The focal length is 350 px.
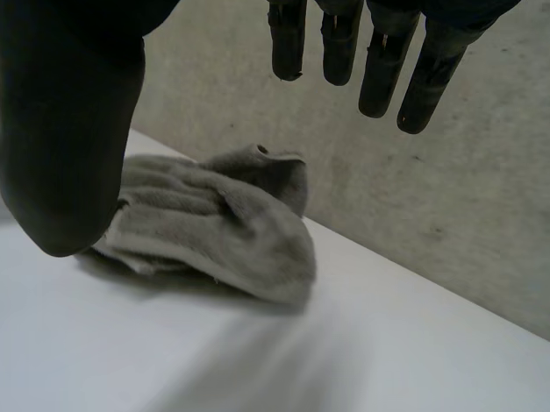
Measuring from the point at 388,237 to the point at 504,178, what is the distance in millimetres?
188

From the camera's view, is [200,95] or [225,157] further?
[200,95]

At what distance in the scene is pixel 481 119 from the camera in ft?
1.62

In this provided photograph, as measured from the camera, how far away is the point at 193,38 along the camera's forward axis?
0.71 metres

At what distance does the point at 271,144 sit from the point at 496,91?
0.36m

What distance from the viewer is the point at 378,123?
0.56m

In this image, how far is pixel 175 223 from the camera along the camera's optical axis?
0.957 feet

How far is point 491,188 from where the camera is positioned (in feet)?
1.63

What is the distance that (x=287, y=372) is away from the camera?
25.9 cm

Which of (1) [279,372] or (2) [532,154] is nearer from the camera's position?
(1) [279,372]

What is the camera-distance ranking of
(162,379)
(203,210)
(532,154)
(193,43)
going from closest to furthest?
(162,379) < (203,210) < (532,154) < (193,43)

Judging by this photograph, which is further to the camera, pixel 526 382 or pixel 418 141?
pixel 418 141

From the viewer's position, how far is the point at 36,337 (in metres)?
0.21

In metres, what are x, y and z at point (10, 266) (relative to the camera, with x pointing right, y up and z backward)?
(-0.195, -0.045, -0.251)

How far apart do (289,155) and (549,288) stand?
409mm

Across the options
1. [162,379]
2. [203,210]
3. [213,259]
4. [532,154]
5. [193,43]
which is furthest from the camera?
[193,43]

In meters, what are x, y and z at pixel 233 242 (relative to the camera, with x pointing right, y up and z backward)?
(-0.041, -0.036, -0.342)

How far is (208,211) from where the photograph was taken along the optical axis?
36.1cm

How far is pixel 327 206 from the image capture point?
61.8cm

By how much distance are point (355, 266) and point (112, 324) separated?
0.35 m

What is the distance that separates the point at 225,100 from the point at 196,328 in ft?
1.75

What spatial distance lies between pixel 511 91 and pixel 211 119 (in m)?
0.52

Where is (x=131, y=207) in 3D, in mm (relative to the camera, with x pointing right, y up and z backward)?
(-118, -1, -283)
